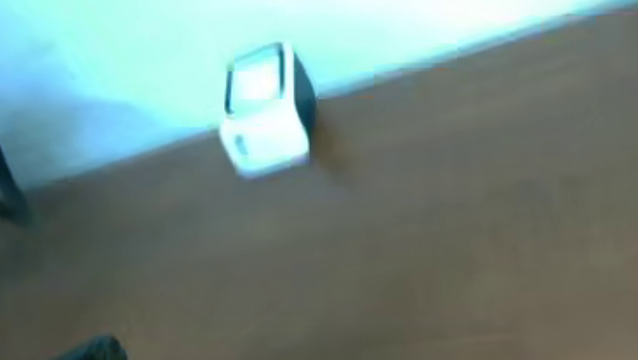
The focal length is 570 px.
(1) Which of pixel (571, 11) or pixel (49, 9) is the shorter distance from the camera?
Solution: pixel (571, 11)
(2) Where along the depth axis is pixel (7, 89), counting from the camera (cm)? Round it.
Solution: 79
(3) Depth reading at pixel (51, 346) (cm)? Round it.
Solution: 55
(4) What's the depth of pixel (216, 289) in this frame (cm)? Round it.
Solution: 50
